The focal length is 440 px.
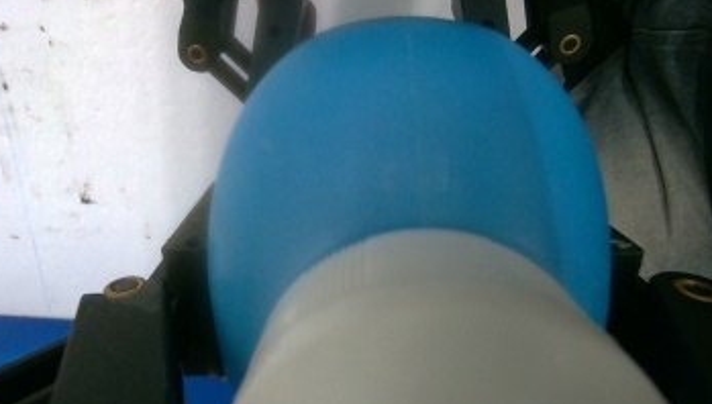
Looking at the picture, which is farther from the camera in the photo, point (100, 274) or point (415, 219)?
point (100, 274)

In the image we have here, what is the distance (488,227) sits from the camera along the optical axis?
0.075m

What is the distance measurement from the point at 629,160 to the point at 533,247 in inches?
13.94

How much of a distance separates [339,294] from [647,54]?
0.407 metres

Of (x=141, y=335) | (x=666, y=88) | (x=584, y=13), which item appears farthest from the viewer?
(x=666, y=88)

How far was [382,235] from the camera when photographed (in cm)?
7.2

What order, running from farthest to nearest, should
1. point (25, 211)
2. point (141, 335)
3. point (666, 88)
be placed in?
point (666, 88) > point (25, 211) > point (141, 335)

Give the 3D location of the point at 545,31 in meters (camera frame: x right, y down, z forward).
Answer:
(0.046, -0.042, 0.108)

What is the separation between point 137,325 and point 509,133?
0.073m

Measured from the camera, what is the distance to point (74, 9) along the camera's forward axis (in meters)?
0.225

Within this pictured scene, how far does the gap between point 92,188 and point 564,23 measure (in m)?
0.259

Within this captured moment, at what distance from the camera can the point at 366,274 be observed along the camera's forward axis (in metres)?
0.063

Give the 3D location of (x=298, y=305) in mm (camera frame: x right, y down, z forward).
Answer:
(-8, 15, 63)

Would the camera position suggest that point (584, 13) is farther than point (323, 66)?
Yes

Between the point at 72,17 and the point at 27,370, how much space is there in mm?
218

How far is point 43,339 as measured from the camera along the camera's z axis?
0.869ft

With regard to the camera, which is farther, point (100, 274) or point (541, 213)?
point (100, 274)

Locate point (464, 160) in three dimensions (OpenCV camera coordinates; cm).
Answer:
(1.9, -0.7, 7.7)

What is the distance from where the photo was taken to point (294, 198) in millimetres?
79

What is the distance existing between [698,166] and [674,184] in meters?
0.021

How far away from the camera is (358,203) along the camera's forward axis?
7.6 centimetres

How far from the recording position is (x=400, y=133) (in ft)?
0.254

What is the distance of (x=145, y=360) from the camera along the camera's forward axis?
2.66 inches
